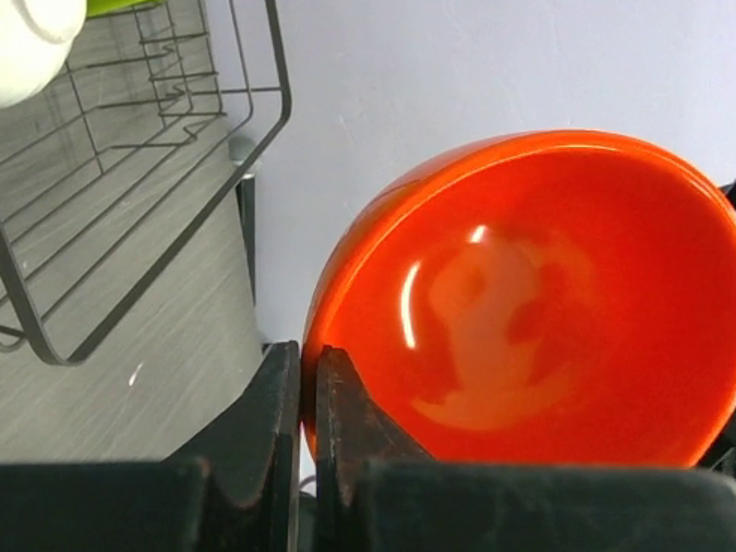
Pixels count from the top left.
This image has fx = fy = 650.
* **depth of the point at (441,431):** 18.7 centimetres
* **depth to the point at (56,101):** 44.3 centimetres
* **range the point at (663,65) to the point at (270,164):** 44.7 centimetres
